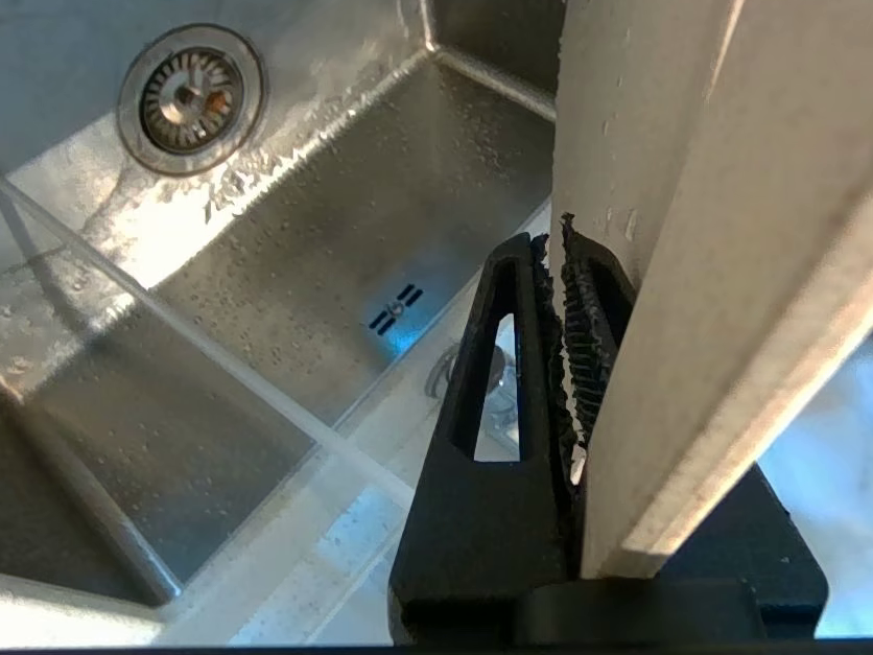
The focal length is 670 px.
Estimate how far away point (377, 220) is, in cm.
57.7
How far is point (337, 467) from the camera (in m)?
0.489
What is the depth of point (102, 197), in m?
0.478
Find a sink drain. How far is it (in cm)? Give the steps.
Location: (188, 108)
Opposite edges: (155, 169), (225, 29)
Apparent size = sqrt((225 - 155)^2 + (169 - 29)^2) = 157 px
Physical size ≈ 11.6 cm
Depth = focal length * physical size / apparent size = 670 * 11.6 / 157 = 49.5 cm
